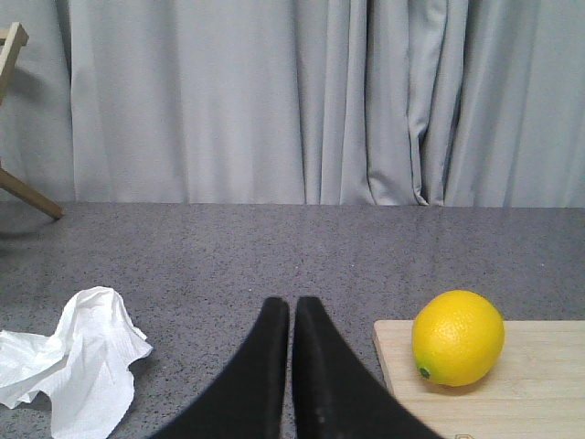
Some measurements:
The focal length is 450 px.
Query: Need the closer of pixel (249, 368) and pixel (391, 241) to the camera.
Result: pixel (249, 368)
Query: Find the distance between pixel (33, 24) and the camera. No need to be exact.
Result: 64cm
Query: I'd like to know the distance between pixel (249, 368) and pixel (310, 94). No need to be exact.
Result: 66cm
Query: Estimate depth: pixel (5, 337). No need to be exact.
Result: 40cm
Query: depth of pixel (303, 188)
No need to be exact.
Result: 76cm
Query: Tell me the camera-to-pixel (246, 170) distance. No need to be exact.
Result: 74cm
